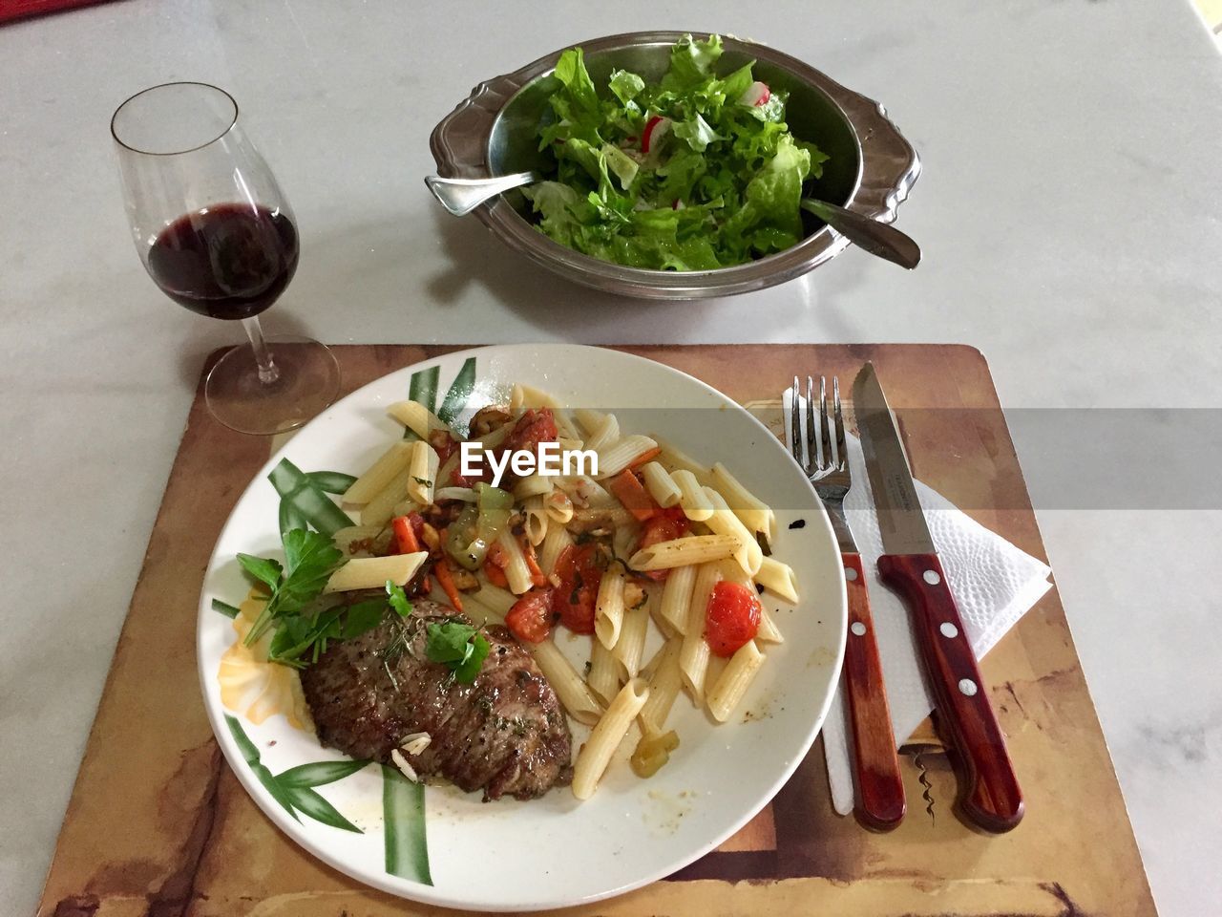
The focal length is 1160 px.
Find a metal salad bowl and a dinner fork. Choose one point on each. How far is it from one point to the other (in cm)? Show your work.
Metal salad bowl: pixel (645, 53), depth ~ 66.0 cm
Dinner fork: pixel (859, 640), depth ~ 46.9 cm
Gap across the image ~ 31.4 cm
Depth gap = 66.0 - 46.9 = 19.1 cm
Straight-line distance = sqrt(gap across the image**2 + depth gap**2) = sqrt(31.4**2 + 19.1**2) = 36.8 cm
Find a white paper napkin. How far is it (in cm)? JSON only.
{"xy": [974, 590], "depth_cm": 49.1}
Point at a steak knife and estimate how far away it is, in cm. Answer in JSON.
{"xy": [934, 620], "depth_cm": 47.0}
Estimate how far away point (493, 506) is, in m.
0.49
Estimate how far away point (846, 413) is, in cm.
55.8
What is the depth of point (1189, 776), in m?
0.47
